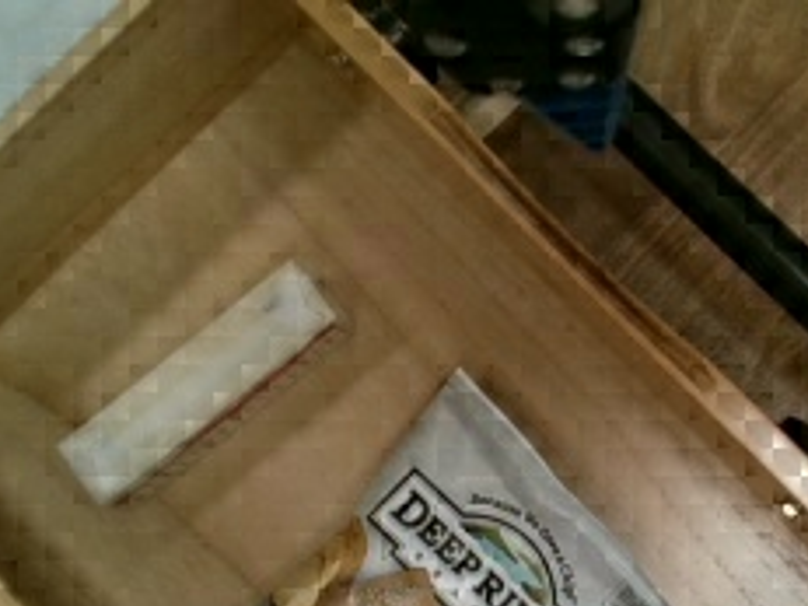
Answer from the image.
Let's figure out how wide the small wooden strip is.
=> 31 millimetres
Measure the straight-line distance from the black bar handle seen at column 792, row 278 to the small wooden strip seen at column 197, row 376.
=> 224 millimetres
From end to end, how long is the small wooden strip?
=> 115 millimetres
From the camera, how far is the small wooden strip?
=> 412 millimetres
